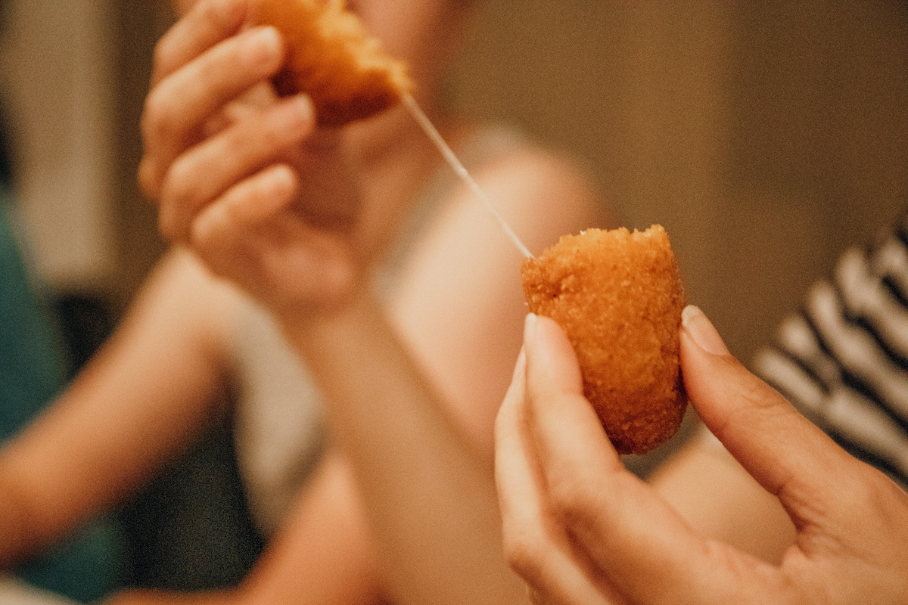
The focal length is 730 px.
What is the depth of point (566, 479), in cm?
12.3
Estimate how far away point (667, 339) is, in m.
0.138
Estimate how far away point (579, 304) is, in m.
0.141
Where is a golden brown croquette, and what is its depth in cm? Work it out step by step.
Location: (617, 327)
Endpoints: (589, 231), (657, 445)
Apparent span = sqrt((657 - 589)**2 + (445 - 231)**2) = 225 px
True span ~ 4.3 cm
Depth = focal length * true span / apparent span = 730 * 4.3 / 225 = 14.0 cm
